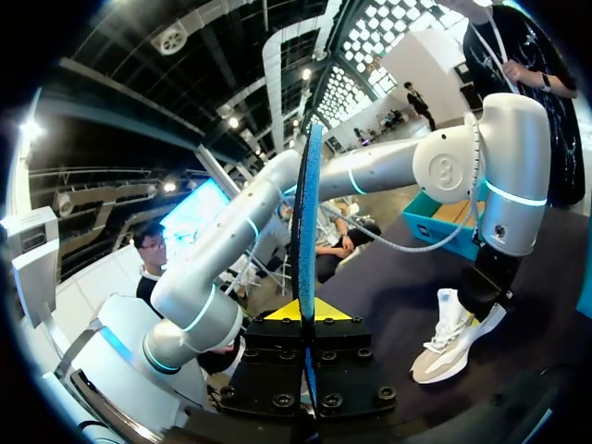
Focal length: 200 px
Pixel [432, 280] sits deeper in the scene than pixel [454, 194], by 0.33 m.
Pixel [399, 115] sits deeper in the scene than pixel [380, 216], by 2.86 m.
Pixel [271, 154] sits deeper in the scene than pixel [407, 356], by 6.86 m.
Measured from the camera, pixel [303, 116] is 6.87 m away.
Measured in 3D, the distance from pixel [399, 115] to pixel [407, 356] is 7.69 m.
